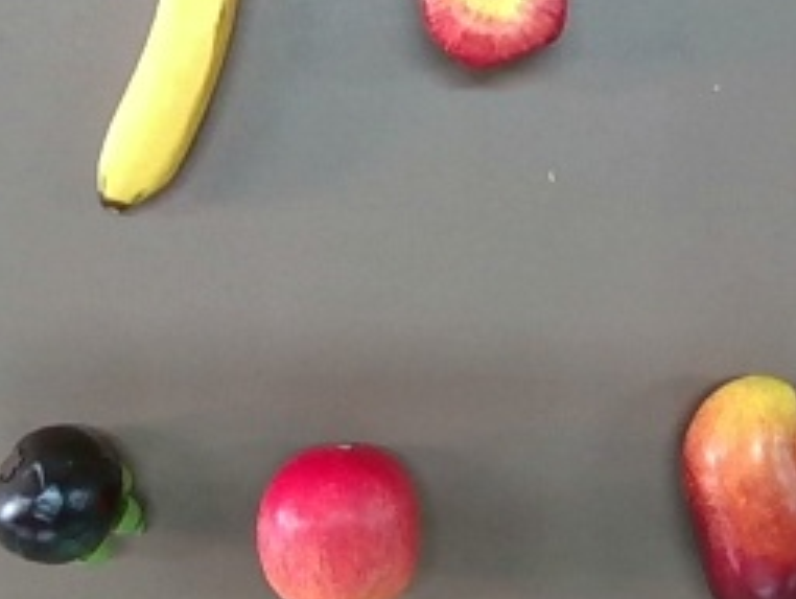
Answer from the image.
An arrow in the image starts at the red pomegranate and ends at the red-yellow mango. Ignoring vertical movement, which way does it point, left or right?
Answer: right
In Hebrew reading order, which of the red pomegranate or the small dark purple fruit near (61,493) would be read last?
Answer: the small dark purple fruit
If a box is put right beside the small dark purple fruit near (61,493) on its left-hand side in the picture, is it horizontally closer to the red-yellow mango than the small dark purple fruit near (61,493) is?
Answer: no
